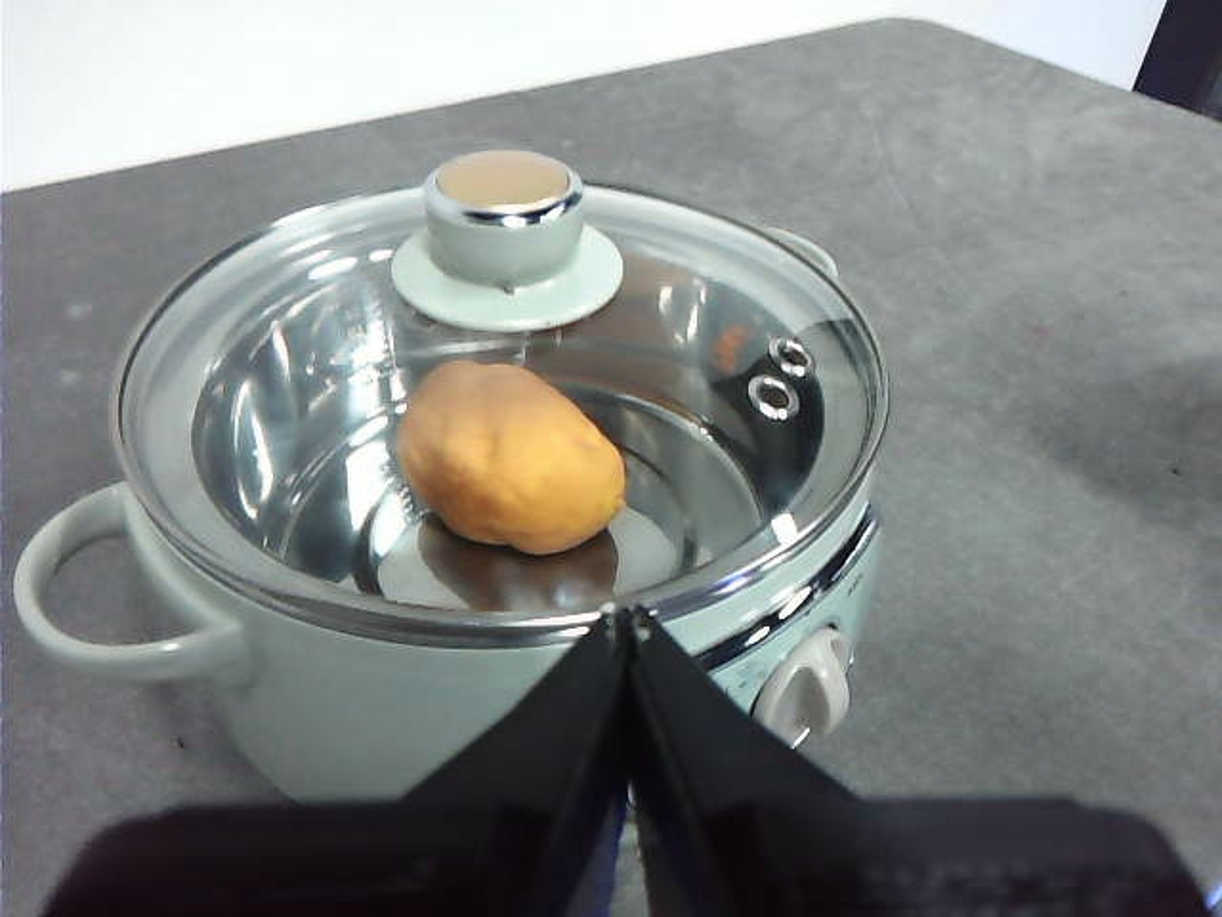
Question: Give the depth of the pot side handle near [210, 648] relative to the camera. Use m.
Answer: 0.219

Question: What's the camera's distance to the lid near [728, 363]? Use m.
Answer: 0.345

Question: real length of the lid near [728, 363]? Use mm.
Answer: 232

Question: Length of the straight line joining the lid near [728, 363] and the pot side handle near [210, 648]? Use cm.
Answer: 21.0

